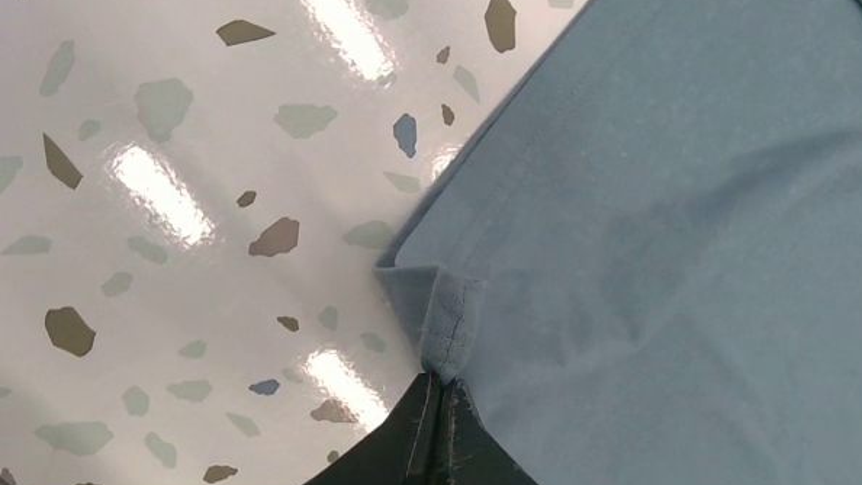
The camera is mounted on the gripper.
Q: Say whether the blue cloth at column 665, row 269 is less than 0.3 m from the pincer tips. Write 1 for yes and 0 for no.
A: 1
